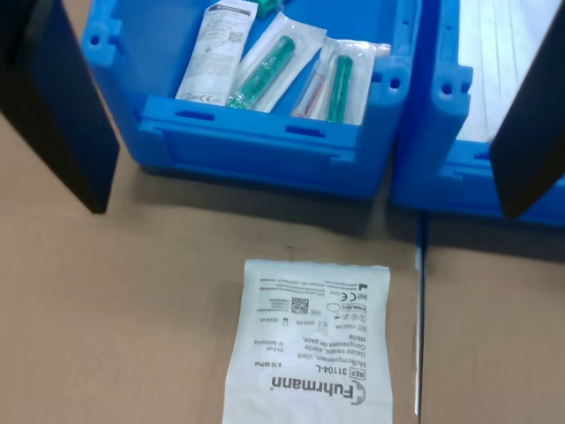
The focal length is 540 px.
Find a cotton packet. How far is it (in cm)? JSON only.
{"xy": [309, 344], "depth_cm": 24.9}
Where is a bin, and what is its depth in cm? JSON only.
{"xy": [255, 146], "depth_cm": 28.3}
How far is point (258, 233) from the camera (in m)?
0.316
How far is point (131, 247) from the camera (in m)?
0.307
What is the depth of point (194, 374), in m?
0.268
